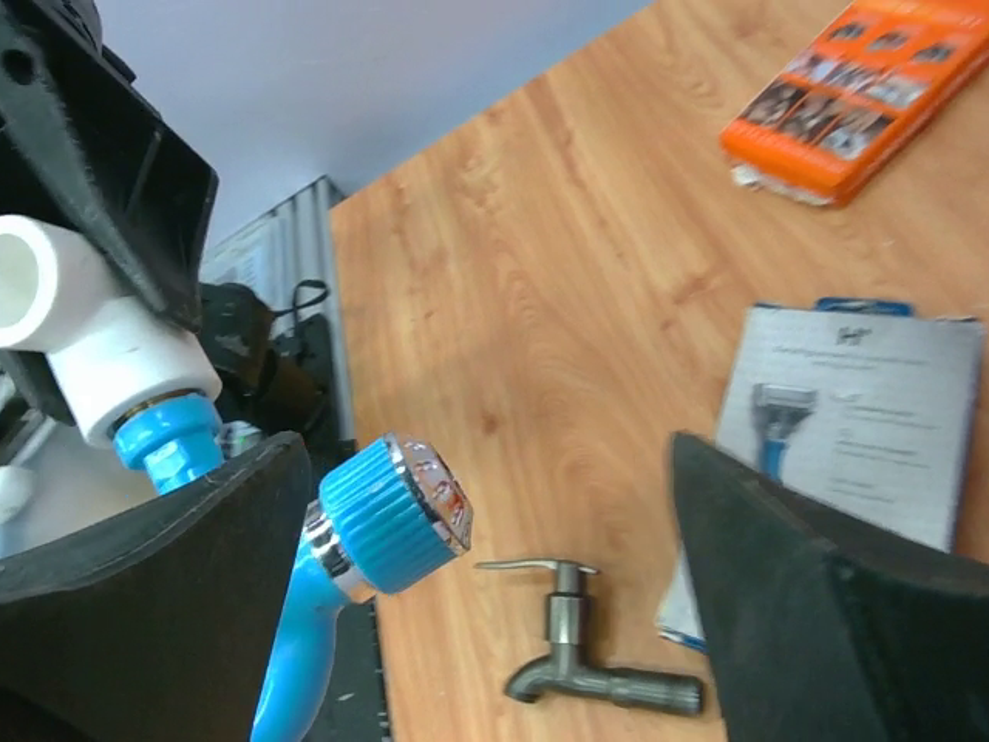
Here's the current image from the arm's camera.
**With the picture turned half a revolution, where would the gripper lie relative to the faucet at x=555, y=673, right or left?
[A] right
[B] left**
[A] right

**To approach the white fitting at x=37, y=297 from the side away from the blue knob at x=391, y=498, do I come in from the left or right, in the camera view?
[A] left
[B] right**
[A] left

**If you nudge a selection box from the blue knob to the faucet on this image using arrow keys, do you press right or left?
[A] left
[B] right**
[B] right

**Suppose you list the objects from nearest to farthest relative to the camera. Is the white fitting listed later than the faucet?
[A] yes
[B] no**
[B] no

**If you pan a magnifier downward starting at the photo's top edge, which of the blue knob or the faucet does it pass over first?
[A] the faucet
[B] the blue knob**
[B] the blue knob

